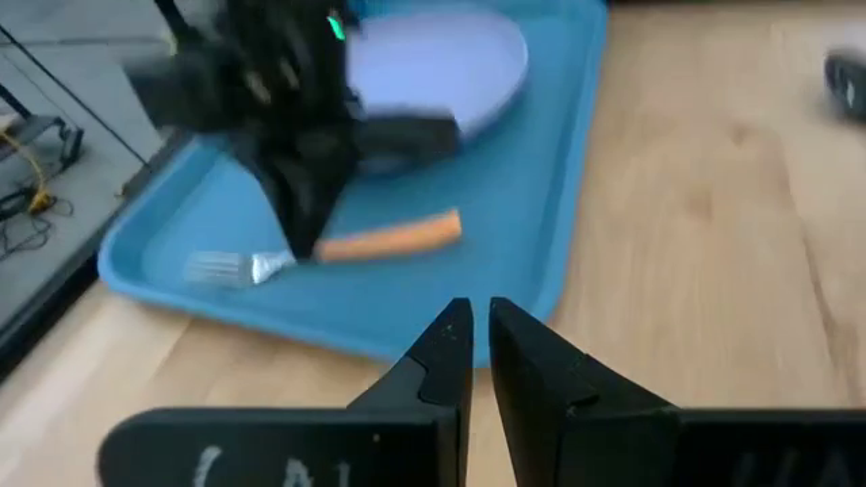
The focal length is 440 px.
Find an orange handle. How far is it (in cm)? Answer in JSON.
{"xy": [416, 237], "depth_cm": 30.7}
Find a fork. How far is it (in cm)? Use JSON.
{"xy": [226, 269], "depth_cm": 33.5}
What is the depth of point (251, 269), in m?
0.330
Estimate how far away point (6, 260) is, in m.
1.779
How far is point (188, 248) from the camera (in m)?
0.358
